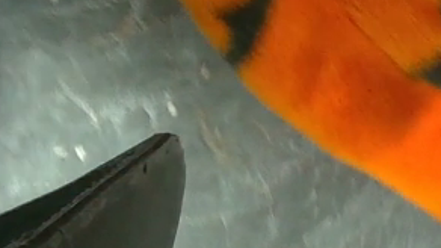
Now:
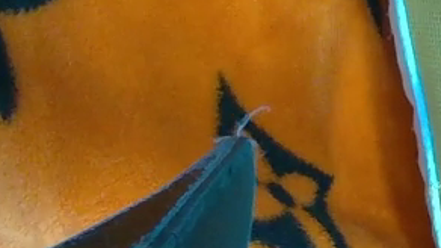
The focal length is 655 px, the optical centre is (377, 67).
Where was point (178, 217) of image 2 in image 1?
on the gripper
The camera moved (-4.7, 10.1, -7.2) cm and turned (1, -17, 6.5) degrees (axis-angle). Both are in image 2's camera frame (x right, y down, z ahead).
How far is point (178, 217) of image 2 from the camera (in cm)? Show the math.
Match in image 1: it moves with the camera, so can't triangulate
Depth: about 9.6 cm
